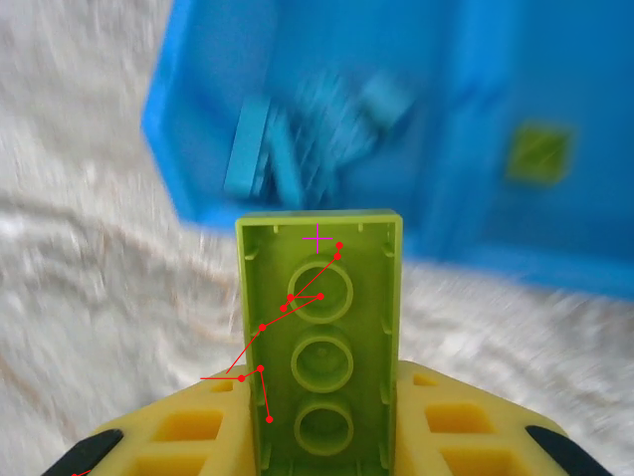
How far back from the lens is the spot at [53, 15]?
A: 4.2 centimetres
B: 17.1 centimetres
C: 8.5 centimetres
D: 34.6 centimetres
D: 34.6 centimetres
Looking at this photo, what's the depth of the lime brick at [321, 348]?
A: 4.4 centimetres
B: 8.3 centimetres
B: 8.3 centimetres
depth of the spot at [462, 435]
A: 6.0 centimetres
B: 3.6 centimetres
A: 6.0 centimetres
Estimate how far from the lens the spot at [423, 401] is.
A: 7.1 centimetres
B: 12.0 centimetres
A: 7.1 centimetres
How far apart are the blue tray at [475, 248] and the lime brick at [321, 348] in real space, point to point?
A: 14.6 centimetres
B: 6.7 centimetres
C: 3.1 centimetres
A: 14.6 centimetres
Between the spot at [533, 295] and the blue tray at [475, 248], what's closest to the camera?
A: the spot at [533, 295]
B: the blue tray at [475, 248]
B: the blue tray at [475, 248]
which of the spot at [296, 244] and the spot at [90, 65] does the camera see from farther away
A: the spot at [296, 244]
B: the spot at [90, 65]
B: the spot at [90, 65]
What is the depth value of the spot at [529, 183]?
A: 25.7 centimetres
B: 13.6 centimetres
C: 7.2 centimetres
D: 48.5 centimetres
A: 25.7 centimetres
